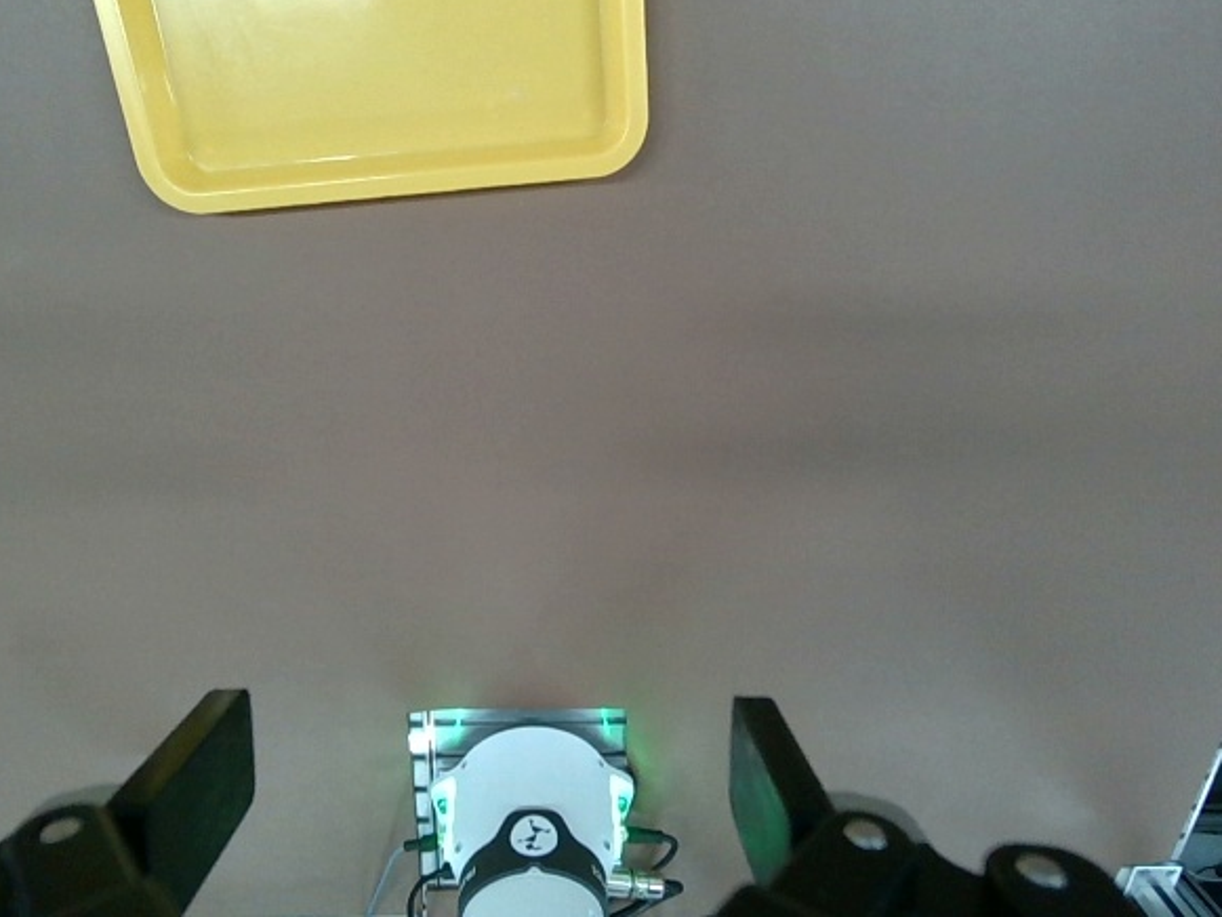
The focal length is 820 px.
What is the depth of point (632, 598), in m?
0.69
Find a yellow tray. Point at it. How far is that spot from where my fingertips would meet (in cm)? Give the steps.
Where the fingertips would meet: at (500, 711), depth ≈ 16.4 cm
Yellow tray: at (308, 55), depth ≈ 53.0 cm
Forward = object depth − fingertip depth = 53.0 − 16.4 = 36.6 cm
Right of the fingertips ≈ -15.0 cm
Down from the fingertips ≈ -29.5 cm
Distance = √(forward² + right² + down²) = √(36.6² + (-15.0)² + (-29.5)²) = 49.3 cm
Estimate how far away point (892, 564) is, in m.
0.68
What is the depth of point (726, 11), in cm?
52.4
